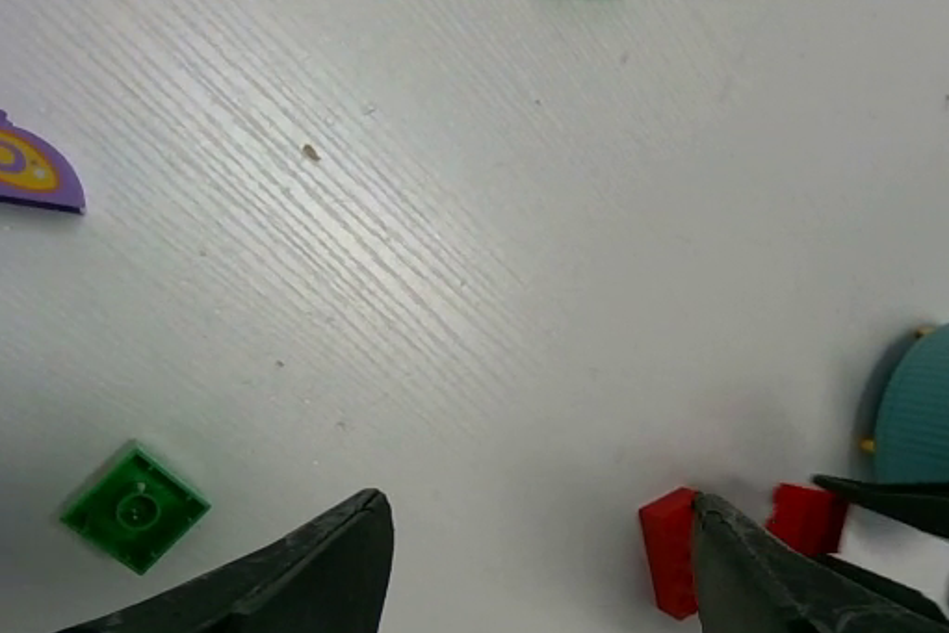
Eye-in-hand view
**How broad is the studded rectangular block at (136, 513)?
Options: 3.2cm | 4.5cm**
3.2cm

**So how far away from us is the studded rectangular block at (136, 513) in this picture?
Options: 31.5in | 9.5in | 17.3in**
9.5in

